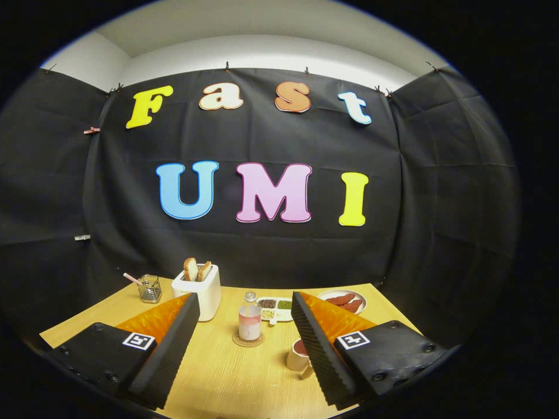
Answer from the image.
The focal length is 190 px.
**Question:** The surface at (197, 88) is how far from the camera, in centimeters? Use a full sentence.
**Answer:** The estimated depth of the surface at (197, 88) from the camera is 79.0 centimeters.

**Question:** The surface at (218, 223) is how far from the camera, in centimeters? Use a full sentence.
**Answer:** The estimated depth of the surface at (218, 223) from the camera is 81.9 centimeters.

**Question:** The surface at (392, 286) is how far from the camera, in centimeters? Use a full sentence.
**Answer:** The estimated depth of the surface at (392, 286) from the camera is 94.6 centimeters.

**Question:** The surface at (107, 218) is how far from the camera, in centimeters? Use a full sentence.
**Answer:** The estimated depth of the surface at (107, 218) from the camera is 69.8 centimeters.

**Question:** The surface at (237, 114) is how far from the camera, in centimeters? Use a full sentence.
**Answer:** The estimated depth of the surface at (237, 114) from the camera is 83.5 centimeters.

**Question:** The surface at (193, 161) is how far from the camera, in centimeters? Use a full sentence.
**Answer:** The estimated depth of the surface at (193, 161) from the camera is 79.8 centimeters.

